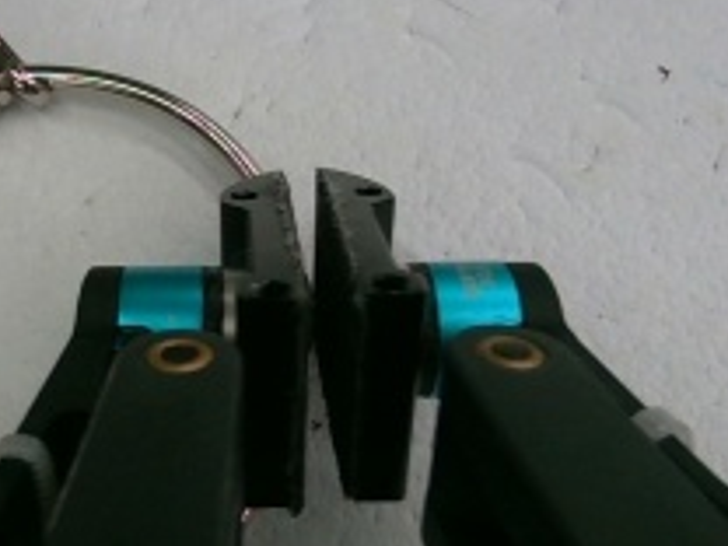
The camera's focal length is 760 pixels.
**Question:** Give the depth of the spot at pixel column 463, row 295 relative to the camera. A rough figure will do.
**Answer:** The camera sees the spot at pixel column 463, row 295 at a depth of 9 cm.

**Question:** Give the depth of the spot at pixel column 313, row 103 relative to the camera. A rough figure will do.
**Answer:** The camera sees the spot at pixel column 313, row 103 at a depth of 13 cm.

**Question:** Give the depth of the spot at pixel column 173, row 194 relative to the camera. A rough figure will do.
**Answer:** The camera sees the spot at pixel column 173, row 194 at a depth of 11 cm.

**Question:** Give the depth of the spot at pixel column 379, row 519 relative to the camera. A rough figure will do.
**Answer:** The camera sees the spot at pixel column 379, row 519 at a depth of 10 cm.

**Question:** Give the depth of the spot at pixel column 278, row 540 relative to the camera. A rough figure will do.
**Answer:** The camera sees the spot at pixel column 278, row 540 at a depth of 10 cm.

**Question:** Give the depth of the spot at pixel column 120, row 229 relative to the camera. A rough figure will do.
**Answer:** The camera sees the spot at pixel column 120, row 229 at a depth of 11 cm.

